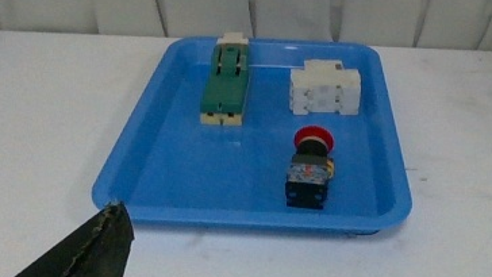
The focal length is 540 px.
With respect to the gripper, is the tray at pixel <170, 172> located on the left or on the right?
left
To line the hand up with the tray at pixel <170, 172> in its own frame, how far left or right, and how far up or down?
12.2 cm left, 24.8 cm down
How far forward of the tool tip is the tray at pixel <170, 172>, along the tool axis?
33.0 cm
